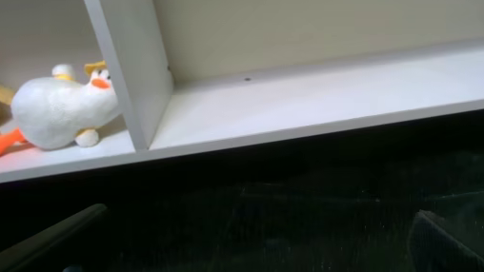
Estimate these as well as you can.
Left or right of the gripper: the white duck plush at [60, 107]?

left

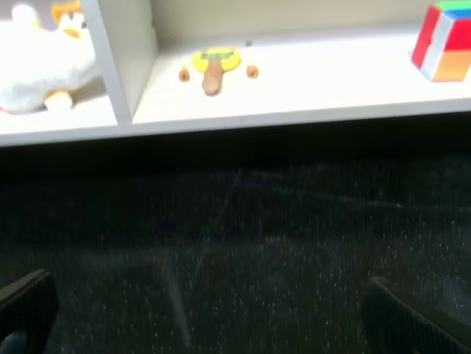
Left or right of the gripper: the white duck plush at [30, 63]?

left

